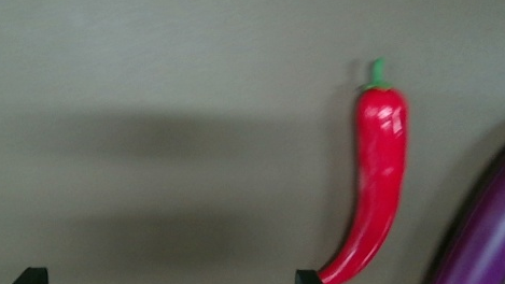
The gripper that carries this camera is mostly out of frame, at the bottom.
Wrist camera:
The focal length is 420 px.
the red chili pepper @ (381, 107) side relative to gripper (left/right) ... right
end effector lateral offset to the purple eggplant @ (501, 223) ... 21.4 cm right
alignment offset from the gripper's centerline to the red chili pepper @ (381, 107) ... 12.7 cm right and 6.1 cm up
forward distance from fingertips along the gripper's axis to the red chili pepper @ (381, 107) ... 10.9 cm
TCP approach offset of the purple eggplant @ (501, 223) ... 11.4 cm
